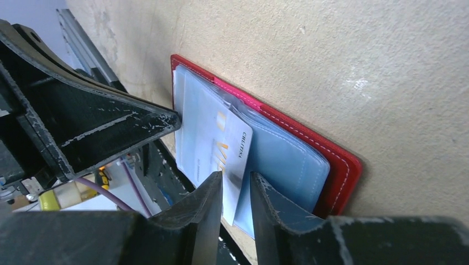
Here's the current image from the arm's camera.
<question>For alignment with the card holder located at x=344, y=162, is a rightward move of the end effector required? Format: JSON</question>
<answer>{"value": true}</answer>
